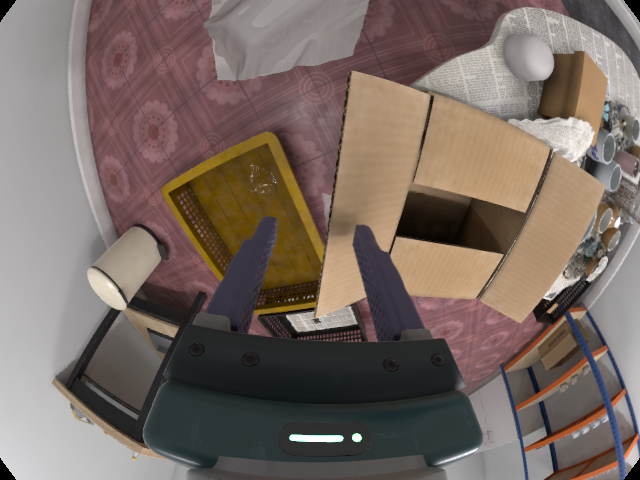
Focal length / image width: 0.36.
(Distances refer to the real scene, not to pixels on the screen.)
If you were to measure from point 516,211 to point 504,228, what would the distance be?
0.03m

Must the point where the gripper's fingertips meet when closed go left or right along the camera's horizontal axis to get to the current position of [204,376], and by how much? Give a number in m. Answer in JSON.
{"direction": "left", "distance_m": 0.025}

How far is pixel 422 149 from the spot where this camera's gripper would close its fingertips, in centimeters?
11.5

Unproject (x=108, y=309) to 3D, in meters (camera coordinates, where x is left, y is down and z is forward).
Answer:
(1.244, 0.409, 0.929)

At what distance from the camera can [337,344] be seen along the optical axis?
0.197 ft

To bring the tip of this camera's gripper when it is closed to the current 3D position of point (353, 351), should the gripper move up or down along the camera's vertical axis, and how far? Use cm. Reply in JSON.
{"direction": "down", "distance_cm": 3.7}

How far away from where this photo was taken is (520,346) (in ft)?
4.45

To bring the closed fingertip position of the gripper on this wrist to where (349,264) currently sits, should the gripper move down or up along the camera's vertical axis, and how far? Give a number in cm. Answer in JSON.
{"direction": "down", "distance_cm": 2.8}

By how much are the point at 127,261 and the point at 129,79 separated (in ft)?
2.49

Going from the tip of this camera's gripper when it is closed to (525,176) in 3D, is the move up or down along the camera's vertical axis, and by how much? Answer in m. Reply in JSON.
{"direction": "up", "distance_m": 0.060}

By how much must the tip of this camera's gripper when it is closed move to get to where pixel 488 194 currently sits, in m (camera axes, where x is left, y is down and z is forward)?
(-0.172, -0.039, 0.021)

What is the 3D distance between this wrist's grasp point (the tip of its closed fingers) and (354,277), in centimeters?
8.1

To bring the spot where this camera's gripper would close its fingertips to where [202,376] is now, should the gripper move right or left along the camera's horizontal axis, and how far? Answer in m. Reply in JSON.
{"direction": "left", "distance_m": 0.025}

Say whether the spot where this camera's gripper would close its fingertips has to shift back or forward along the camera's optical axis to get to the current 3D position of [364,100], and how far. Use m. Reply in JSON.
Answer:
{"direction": "back", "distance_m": 0.047}

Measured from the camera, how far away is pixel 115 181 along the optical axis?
2.602ft

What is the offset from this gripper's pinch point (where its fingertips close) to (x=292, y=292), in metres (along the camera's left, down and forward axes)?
(0.117, 0.235, 0.827)

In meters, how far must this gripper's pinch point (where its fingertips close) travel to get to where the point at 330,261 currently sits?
0.04

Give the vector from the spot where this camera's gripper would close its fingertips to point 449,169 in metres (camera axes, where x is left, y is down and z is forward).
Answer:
(-0.120, -0.057, 0.014)

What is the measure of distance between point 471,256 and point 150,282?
158.9cm

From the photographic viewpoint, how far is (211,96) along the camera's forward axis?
1.965 ft
